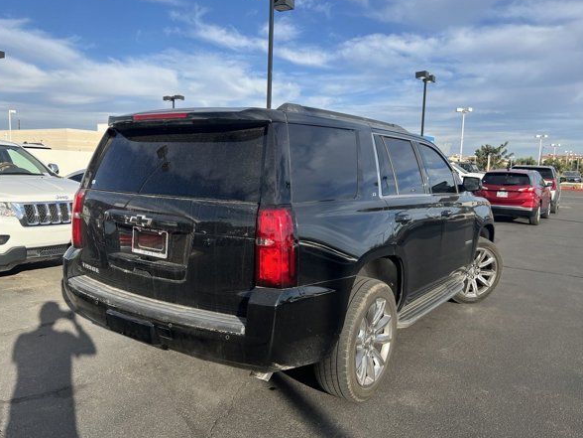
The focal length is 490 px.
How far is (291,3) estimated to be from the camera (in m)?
13.4

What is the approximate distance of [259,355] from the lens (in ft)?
8.91

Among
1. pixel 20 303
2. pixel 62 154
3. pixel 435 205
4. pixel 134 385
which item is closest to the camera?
pixel 134 385

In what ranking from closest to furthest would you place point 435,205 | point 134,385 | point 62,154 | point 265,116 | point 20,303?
point 265,116 → point 134,385 → point 435,205 → point 20,303 → point 62,154

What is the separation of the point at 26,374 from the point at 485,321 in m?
4.34

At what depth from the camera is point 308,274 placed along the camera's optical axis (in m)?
2.81

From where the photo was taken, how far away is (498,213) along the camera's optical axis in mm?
14723

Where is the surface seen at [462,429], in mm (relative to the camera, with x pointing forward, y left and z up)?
(3038, -1066, -1310)

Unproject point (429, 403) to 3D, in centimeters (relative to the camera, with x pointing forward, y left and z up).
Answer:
(336, -95, -127)

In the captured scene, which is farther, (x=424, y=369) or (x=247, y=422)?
(x=424, y=369)

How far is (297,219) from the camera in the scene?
9.07 feet

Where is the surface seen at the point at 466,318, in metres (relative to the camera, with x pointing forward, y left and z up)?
(5.29, -1.90, -1.07)

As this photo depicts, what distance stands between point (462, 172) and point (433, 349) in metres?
18.3

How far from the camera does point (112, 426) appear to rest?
2.97 meters

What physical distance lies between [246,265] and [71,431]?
1.46 metres

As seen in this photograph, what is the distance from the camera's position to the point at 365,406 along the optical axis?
332 cm

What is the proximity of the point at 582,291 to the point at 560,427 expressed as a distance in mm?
4130

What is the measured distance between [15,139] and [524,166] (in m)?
57.7

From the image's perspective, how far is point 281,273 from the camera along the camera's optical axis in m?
2.70

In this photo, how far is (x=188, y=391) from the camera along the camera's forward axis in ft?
11.3

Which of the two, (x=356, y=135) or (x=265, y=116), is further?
(x=356, y=135)

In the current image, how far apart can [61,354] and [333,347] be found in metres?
2.36
